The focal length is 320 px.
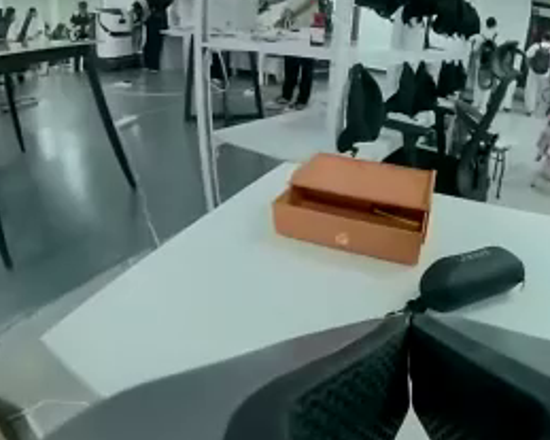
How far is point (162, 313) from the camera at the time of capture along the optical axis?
429mm

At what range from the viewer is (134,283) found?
1.568 feet

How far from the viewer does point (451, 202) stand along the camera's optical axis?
61.8 cm

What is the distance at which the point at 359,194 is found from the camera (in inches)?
20.76

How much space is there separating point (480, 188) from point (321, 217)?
3.817 feet

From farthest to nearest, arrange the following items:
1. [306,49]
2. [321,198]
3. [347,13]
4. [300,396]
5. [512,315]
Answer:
[306,49], [347,13], [321,198], [512,315], [300,396]

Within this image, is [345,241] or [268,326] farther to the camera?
[345,241]

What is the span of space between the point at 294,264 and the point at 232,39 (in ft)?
2.902

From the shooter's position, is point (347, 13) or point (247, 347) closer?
point (247, 347)

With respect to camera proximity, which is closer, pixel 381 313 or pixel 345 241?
pixel 381 313

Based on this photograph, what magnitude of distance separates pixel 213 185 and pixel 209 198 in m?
0.065

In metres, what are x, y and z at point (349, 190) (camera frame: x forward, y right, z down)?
(0.539, 0.123, -0.049)

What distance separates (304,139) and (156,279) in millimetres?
952

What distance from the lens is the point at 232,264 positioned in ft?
1.653

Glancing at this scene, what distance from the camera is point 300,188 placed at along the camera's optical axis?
0.574 meters

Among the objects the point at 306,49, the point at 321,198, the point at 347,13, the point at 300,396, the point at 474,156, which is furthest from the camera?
the point at 474,156

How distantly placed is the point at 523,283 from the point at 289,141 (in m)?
1.036

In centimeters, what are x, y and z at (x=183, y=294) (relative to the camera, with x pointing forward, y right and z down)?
(45.6, -12.3, 9.9)

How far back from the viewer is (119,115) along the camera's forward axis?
302.0cm

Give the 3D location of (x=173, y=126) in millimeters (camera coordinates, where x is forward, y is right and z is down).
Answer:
(2785, -889, -758)

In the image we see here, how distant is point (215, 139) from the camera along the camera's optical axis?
1330mm

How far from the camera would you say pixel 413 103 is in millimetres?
1135

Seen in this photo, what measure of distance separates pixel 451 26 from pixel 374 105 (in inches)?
40.97
